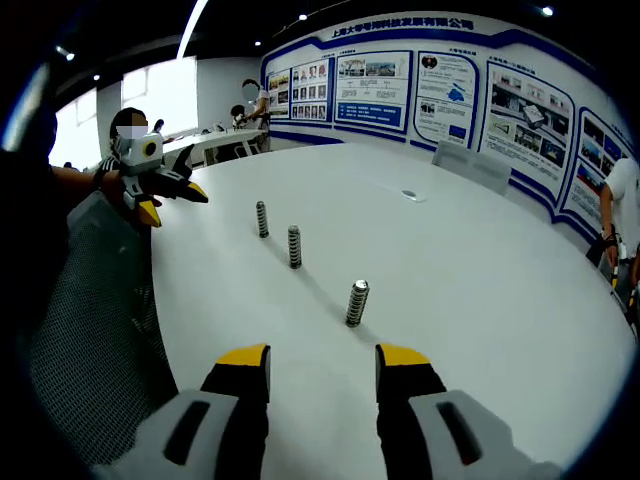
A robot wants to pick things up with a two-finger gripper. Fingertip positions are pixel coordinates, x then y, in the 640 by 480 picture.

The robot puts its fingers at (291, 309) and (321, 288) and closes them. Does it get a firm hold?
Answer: No

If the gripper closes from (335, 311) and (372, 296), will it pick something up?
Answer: Yes

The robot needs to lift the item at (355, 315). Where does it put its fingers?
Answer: [[338, 301], [374, 310]]

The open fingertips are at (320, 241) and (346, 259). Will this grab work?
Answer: No

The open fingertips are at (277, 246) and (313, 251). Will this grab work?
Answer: Yes

